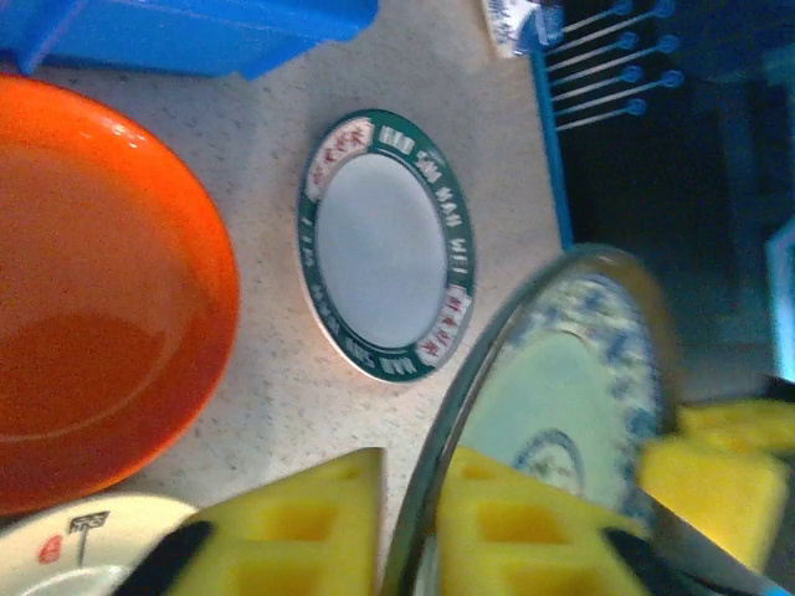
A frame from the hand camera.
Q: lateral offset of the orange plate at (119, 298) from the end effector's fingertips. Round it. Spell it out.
left by twelve centimetres
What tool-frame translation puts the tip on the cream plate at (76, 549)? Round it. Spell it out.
left by thirteen centimetres; down by ten centimetres; forward by five centimetres
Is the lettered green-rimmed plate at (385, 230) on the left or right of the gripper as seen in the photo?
left
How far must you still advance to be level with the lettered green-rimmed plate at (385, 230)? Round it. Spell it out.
twenty-five centimetres
